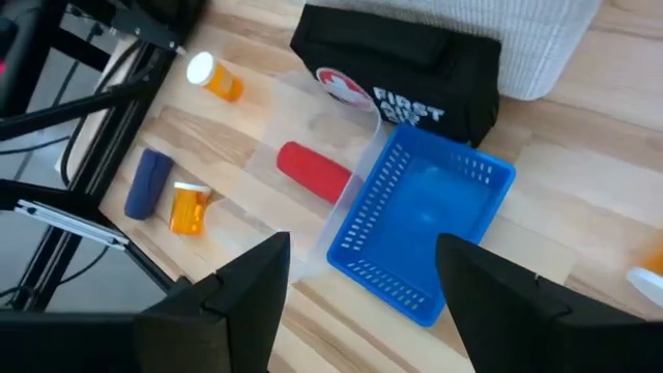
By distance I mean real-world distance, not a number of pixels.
Between the point at (182,20) and the point at (168,154), the distance is 230 millimeters.
Comparing how far the point at (263,148) and the point at (491,240) are from the camera, the nearer is the point at (491,240).
The camera's distance to the point at (626,337) comes out to 44 millimeters.
Straight-line distance, the point at (151,23) to the point at (612,83): 653 millimeters.
